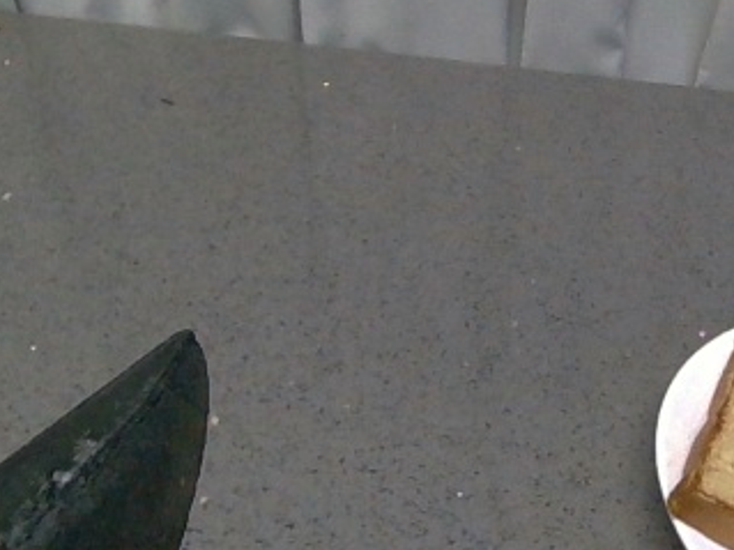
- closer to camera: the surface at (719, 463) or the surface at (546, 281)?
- The surface at (719, 463)
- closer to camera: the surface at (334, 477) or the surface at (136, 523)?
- The surface at (136, 523)
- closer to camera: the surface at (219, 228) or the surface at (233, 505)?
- The surface at (233, 505)
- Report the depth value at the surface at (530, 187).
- About 0.60 metres
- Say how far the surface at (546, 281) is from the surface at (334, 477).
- About 0.18 metres
